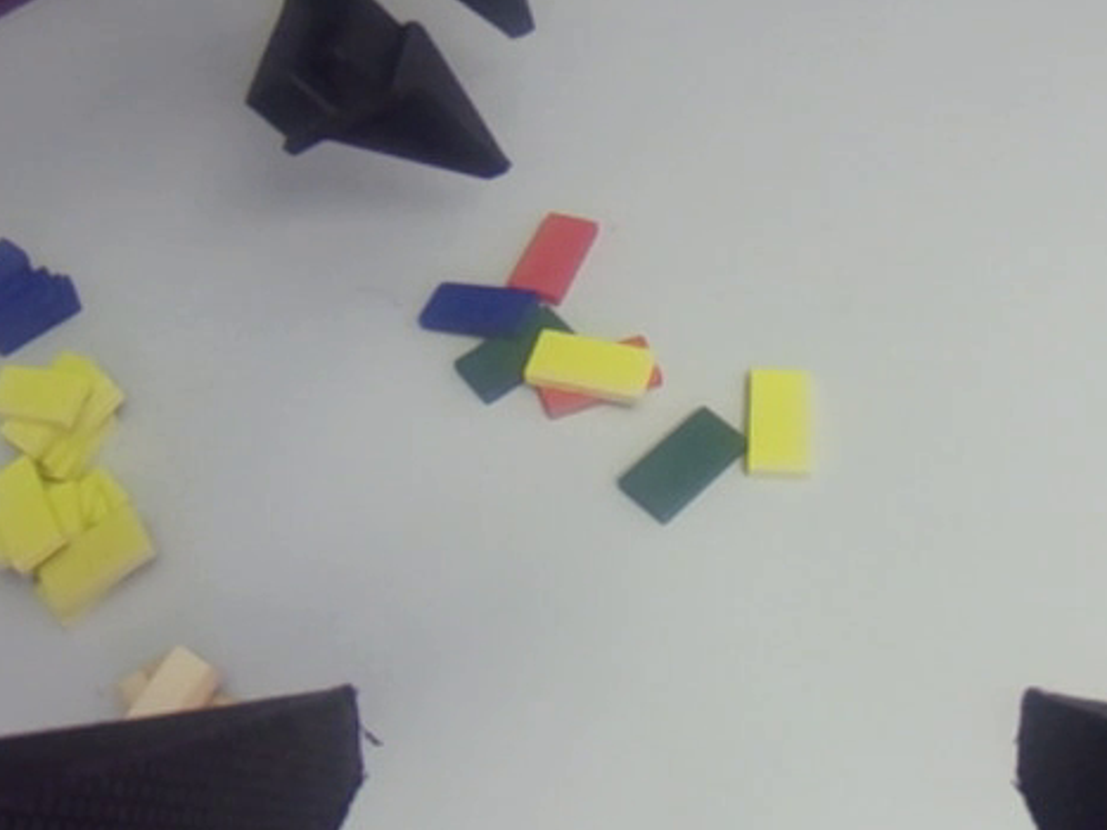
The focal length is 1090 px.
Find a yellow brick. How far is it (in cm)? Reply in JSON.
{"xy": [581, 366], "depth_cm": 37.7}
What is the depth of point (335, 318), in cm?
40.3
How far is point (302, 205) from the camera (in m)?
0.439
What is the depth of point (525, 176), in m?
0.447
